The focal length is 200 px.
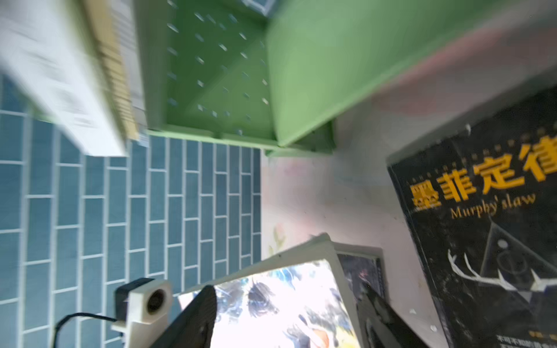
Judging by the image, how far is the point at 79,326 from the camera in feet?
1.40

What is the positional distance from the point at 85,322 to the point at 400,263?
646mm

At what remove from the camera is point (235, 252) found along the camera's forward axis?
62.1 centimetres

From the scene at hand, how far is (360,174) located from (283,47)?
20.6 centimetres

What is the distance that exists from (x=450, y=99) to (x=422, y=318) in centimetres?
24.1

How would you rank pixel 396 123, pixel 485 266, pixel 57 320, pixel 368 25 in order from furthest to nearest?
1. pixel 57 320
2. pixel 396 123
3. pixel 485 266
4. pixel 368 25

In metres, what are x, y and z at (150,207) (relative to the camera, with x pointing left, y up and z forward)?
(0.343, -0.063, 0.507)

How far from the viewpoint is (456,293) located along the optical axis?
0.650 feet

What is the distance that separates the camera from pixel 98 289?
1.467ft

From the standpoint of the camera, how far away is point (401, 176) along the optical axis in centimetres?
24.3

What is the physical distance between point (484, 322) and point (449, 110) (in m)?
0.20

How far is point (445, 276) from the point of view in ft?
0.67

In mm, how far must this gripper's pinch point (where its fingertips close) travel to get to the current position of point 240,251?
574

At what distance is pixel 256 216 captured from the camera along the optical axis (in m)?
0.66

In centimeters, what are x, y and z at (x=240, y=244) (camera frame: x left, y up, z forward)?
(13.7, -18.8, 62.9)

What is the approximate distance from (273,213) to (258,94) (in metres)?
0.34

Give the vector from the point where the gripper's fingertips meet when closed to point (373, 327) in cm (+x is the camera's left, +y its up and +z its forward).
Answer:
(-3.6, -0.2, -1.9)

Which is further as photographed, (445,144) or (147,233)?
(147,233)

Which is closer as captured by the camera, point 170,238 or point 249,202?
point 170,238

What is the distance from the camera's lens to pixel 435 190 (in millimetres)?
214

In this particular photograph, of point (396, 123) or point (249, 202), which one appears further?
point (249, 202)

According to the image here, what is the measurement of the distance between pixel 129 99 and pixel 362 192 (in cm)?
29.6

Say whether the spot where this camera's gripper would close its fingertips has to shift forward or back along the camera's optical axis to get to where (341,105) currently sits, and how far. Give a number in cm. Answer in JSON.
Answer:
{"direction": "forward", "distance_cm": 8.9}

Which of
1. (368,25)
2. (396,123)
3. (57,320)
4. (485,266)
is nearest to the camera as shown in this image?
(368,25)

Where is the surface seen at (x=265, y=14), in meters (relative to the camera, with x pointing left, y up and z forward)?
(0.027, 0.243, 0.302)

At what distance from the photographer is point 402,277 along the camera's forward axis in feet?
0.84

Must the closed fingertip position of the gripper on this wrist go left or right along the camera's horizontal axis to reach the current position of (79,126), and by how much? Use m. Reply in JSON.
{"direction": "left", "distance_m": 0.135}
